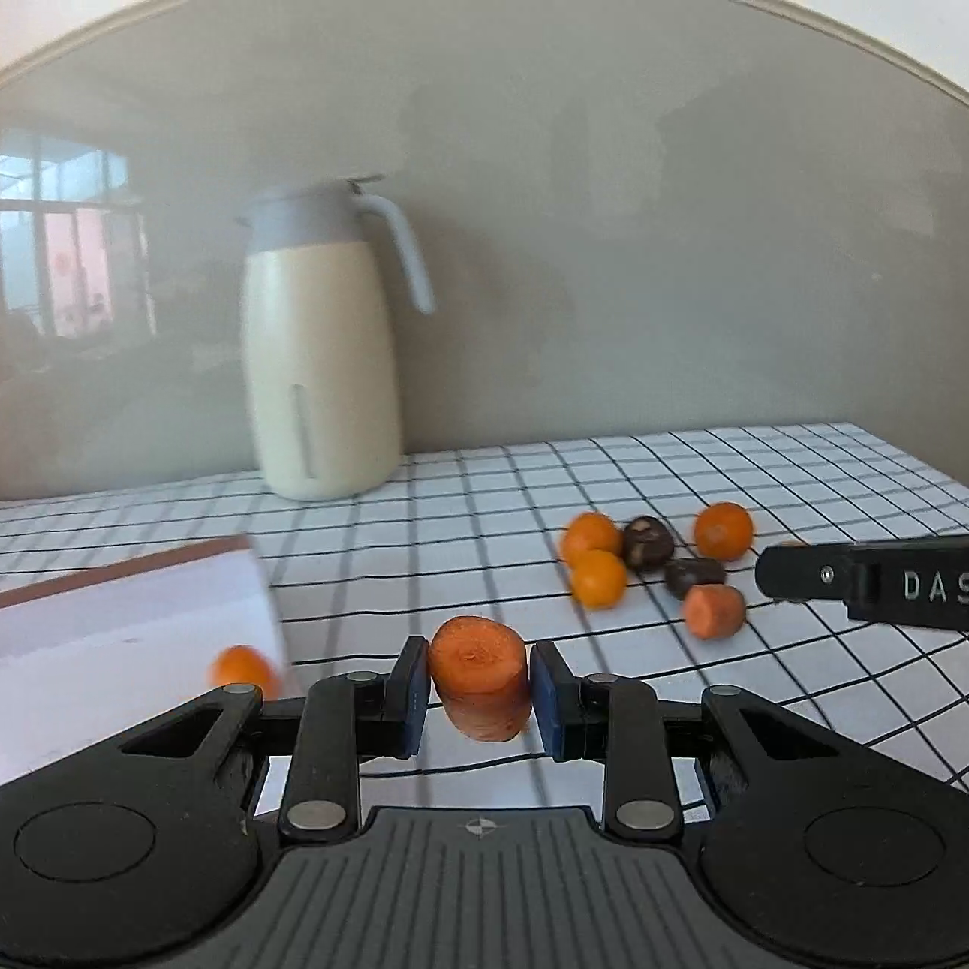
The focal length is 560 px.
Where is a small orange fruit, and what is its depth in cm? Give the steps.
Position in the image: (592, 530)
Opposite edges: (561, 543), (620, 530)
Span in pixels = √((620 - 561)² + (543 - 530)²) = 60 px
Actual span ≈ 3.8 cm
Depth = focal length × actual span / span in pixels = 560 × 3.8 / 60 = 35.5 cm
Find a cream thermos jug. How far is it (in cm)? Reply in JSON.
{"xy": [321, 380], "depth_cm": 42.9}
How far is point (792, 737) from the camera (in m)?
0.076
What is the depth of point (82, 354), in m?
0.488
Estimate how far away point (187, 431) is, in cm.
54.2
